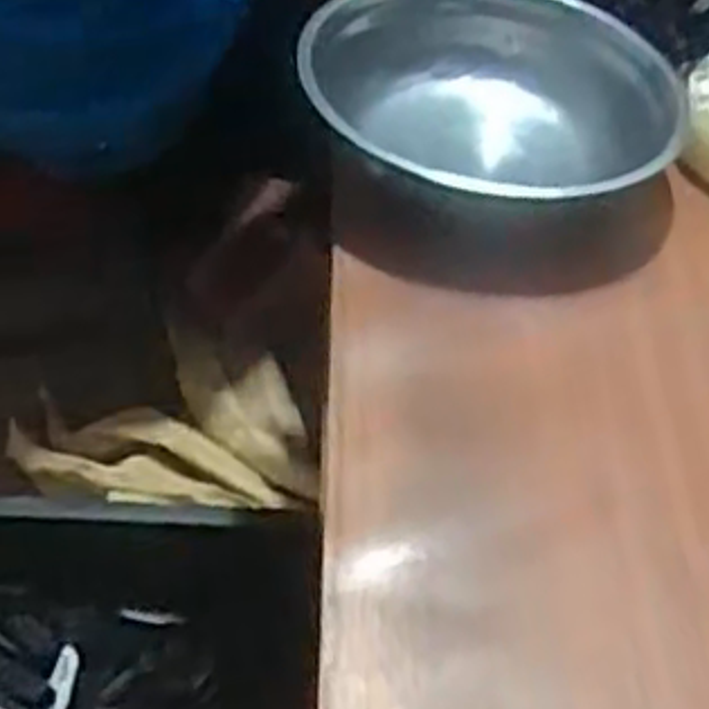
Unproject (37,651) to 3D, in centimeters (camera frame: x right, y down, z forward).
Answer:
(-21.6, 20.3, 92.6)

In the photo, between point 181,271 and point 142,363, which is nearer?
point 142,363

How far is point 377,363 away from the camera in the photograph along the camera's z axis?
58.2 centimetres

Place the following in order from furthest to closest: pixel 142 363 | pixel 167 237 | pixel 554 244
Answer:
pixel 167 237
pixel 142 363
pixel 554 244

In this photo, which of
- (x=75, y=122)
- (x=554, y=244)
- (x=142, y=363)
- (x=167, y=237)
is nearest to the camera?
(x=554, y=244)

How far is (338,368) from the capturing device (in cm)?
57.4

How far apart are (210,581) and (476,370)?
0.400 metres

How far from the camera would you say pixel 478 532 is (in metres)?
0.531

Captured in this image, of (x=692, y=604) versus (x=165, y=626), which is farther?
(x=165, y=626)

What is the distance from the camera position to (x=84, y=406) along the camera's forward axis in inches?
46.43

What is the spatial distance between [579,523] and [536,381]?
80 millimetres

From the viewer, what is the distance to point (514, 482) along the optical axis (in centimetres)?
55.1

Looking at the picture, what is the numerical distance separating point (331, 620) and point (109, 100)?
59.6 centimetres

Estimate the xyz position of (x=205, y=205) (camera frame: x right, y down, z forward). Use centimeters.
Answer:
(-16.3, -16.4, 143.4)

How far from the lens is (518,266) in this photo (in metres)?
0.721

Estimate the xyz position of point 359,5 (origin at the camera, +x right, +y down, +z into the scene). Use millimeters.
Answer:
(2, -200, 732)

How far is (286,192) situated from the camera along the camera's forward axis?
1397mm

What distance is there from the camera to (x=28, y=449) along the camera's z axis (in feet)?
3.790

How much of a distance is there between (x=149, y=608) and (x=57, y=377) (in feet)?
0.944

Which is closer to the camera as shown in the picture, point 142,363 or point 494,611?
point 494,611

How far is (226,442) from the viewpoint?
3.675ft

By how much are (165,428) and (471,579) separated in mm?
650

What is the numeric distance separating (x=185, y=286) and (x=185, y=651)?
680 millimetres
